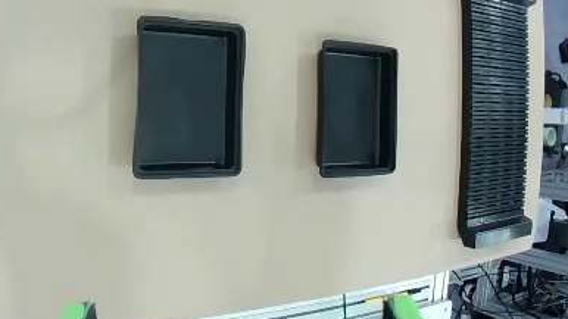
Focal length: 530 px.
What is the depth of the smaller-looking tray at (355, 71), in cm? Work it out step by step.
Physical size ~ 18.9 cm
Edge pixels: (356, 176), (358, 43)
Size in pixels = sqrt((358 - 356)**2 + (176 - 43)**2) = 133 px
Distance from the camera = focal length * physical size / size in pixels = 530 * 18.9 / 133 = 75.3 cm
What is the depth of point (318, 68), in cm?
72.2
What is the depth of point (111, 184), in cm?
62.5
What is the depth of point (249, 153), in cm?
70.2
